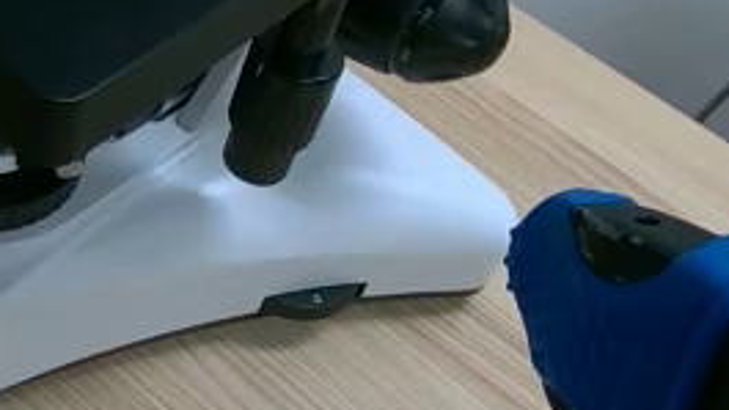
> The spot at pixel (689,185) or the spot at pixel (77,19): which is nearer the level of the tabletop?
The spot at pixel (689,185)
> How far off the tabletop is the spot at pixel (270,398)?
Approx. 0 mm
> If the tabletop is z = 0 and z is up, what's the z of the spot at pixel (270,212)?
Approx. 56 mm
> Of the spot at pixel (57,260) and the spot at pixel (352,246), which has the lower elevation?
The spot at pixel (352,246)
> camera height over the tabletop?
Approx. 315 mm
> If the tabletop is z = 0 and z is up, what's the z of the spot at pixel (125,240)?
Approx. 63 mm
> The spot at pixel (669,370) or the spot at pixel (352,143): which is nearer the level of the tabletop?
The spot at pixel (352,143)
